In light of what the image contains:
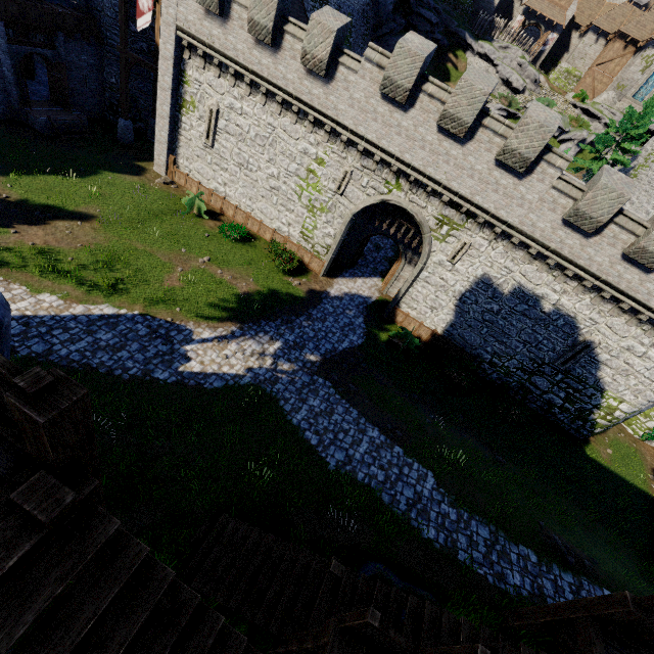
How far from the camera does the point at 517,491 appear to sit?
1437 cm

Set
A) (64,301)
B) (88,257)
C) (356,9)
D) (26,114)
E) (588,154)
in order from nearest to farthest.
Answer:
1. (64,301)
2. (88,257)
3. (26,114)
4. (356,9)
5. (588,154)

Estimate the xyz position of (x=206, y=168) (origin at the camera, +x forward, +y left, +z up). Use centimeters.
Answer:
(2108, 774, 1024)

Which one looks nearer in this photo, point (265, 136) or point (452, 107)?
point (452, 107)

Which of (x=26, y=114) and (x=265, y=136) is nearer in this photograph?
(x=265, y=136)

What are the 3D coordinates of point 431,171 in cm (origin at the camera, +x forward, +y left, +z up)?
(1577, -505, 751)

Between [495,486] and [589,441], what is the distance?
11.9m

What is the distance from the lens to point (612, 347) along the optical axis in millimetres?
17156

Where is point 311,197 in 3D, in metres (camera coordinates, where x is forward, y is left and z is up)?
(19.38, 0.94, 7.66)

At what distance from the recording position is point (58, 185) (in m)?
17.4

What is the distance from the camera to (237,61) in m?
16.6

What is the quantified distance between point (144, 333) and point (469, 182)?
52.6 feet

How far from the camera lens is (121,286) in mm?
14727

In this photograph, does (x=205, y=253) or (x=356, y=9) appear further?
(x=356, y=9)

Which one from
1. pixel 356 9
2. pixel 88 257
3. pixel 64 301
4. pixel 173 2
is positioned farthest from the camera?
pixel 356 9

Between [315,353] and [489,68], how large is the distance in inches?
1849

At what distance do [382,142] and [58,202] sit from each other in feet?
54.1

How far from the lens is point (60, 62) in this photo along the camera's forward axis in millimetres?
19891

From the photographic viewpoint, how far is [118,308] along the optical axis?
1389cm

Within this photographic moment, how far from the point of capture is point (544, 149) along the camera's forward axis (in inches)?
543

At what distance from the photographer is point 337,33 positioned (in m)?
14.2

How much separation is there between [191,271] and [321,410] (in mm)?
9982

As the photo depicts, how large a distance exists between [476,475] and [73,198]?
23472 millimetres
